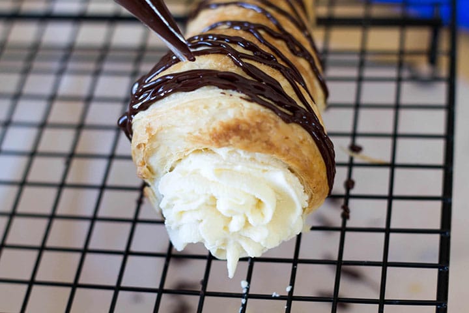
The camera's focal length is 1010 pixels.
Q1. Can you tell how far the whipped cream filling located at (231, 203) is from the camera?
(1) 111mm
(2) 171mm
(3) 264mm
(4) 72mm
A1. 3

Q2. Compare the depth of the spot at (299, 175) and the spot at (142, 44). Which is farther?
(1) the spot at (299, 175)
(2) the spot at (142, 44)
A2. 2

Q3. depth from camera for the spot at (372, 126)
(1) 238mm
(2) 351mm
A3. 2

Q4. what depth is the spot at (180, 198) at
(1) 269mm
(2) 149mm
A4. 1

